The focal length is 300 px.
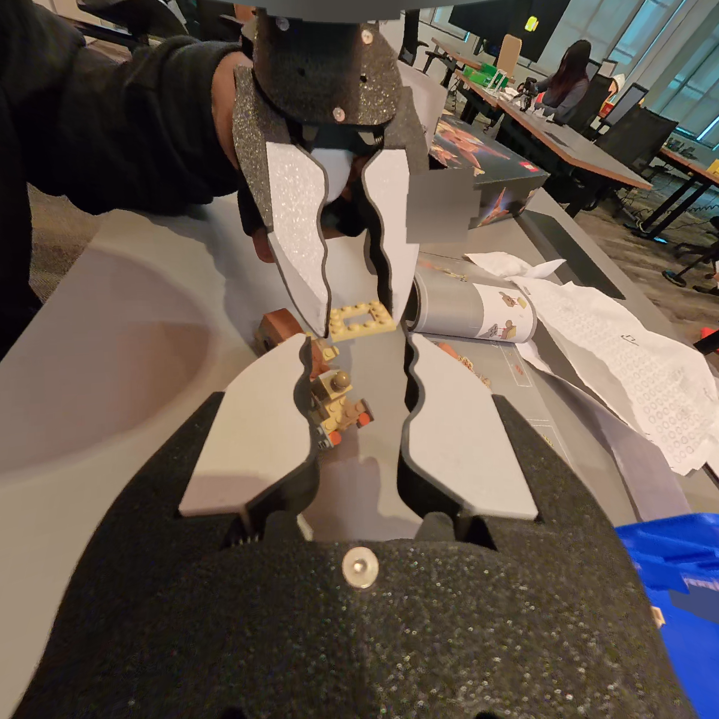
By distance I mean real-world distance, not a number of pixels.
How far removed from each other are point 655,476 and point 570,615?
0.280m

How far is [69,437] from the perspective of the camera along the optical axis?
167 millimetres

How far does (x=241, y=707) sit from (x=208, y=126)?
28.3cm

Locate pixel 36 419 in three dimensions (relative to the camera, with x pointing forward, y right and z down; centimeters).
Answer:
(16.8, -18.0, 3.3)

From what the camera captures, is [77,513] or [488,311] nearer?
[77,513]

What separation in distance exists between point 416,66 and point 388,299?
209.85 inches

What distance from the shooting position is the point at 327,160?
0.544 feet

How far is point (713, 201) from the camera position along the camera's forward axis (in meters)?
4.120

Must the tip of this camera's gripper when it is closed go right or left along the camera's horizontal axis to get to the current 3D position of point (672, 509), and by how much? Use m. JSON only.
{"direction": "right", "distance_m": 0.227}

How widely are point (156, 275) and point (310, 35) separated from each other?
0.202m

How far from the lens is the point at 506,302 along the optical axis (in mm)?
295

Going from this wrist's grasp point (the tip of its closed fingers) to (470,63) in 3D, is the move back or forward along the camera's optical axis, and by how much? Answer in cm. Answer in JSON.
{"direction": "forward", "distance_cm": 306.1}

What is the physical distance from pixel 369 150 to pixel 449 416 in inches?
5.75

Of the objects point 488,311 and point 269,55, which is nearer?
point 269,55

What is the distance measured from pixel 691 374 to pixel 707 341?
1802 mm

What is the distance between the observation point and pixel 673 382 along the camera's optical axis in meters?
0.278

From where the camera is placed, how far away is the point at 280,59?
0.135m

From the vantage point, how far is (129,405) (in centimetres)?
18.6

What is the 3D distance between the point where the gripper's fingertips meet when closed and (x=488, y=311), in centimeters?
19.0

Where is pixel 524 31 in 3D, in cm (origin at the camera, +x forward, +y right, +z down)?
(426.5, 232.7, -463.5)

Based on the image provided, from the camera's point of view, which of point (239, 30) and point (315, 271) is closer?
point (315, 271)

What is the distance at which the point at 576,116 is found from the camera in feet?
10.187

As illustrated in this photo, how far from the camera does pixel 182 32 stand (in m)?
0.412

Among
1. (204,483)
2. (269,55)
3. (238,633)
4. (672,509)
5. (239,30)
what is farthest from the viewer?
(239,30)

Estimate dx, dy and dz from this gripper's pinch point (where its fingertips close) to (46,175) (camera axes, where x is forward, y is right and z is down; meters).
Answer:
(0.116, -0.270, -0.149)

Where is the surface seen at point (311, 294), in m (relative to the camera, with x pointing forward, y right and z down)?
(0.149, -0.024, -0.032)

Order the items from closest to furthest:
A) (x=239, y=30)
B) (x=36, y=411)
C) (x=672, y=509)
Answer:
(x=36, y=411) < (x=672, y=509) < (x=239, y=30)
